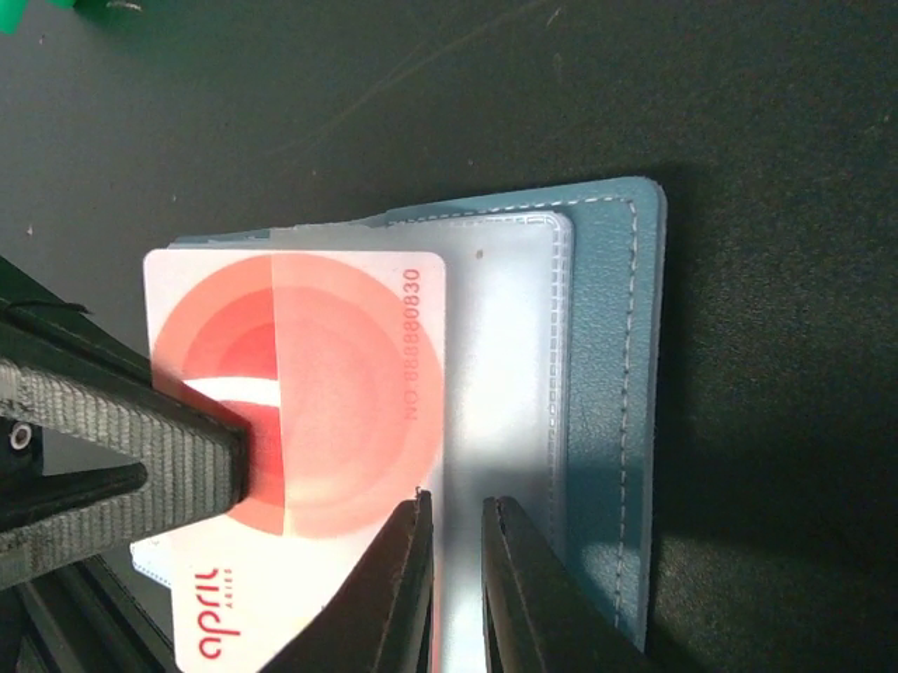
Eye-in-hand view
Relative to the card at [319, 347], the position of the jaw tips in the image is lower.
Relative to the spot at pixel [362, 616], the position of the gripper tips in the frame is higher.
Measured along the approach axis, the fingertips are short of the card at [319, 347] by 15 millimetres.
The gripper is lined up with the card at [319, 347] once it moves 25 millimetres to the left and 28 millimetres up.
